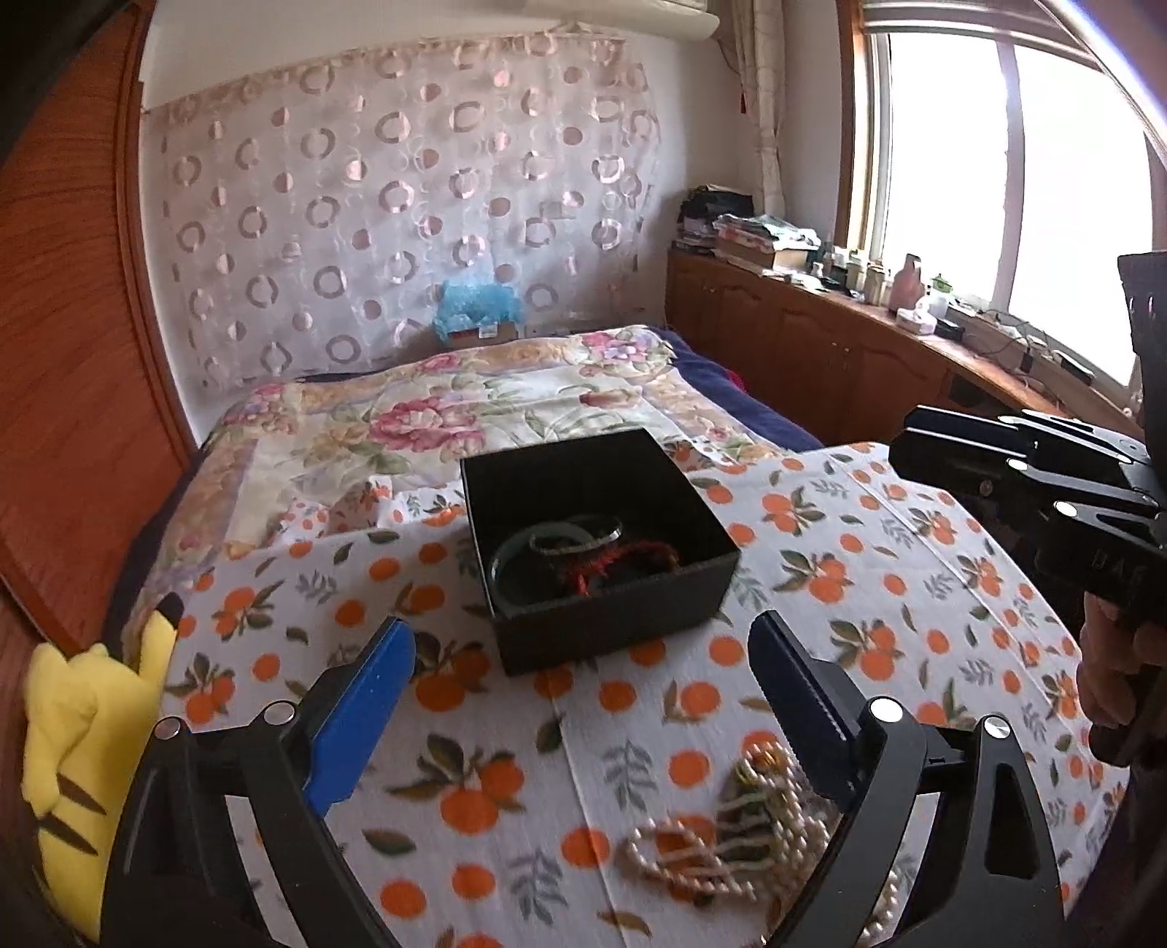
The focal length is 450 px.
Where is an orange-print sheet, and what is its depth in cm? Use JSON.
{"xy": [496, 801], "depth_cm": 16.8}
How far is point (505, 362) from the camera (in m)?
1.256
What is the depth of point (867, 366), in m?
1.190
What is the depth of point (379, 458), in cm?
88.5
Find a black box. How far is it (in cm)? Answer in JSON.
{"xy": [621, 472], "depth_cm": 30.9}
